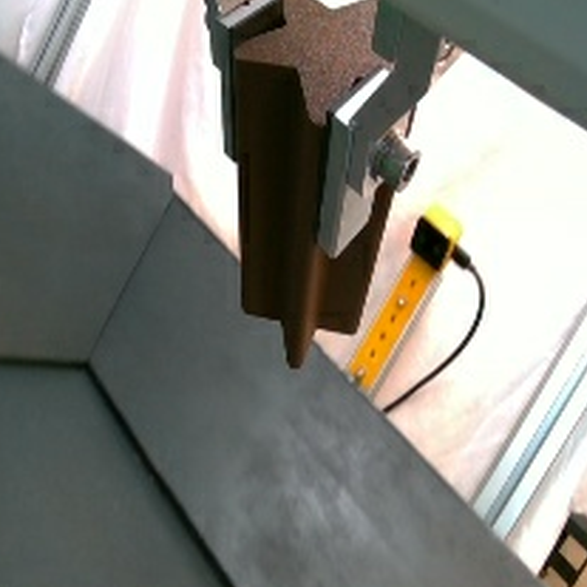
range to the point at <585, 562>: 323.0 cm.
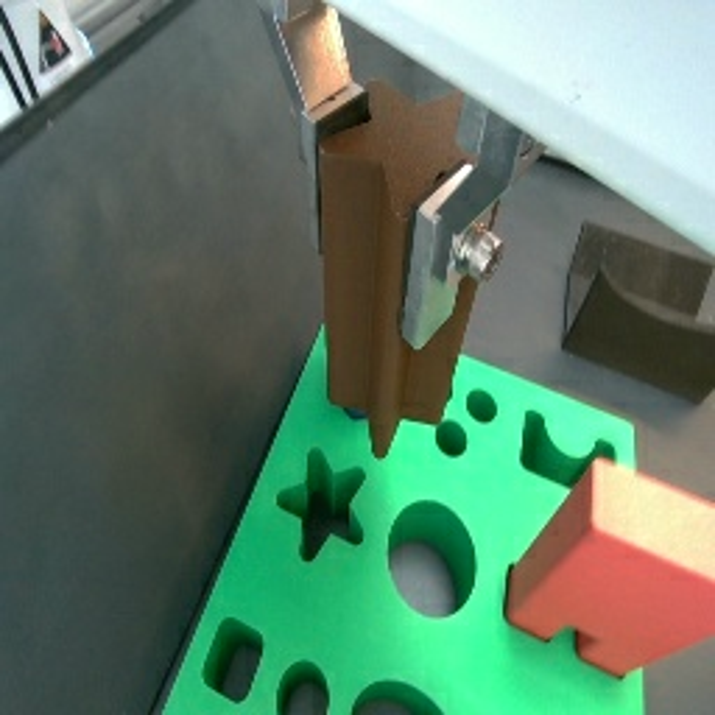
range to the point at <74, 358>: 24.6 cm.
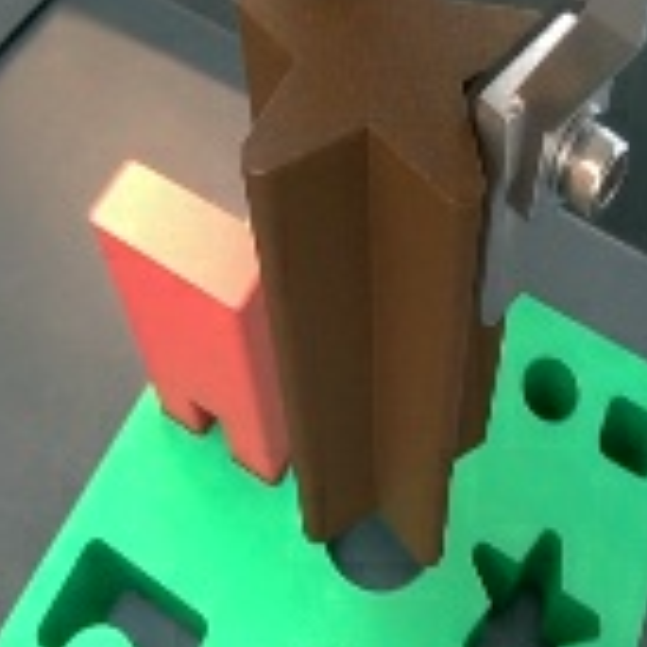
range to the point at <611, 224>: 43.0 cm.
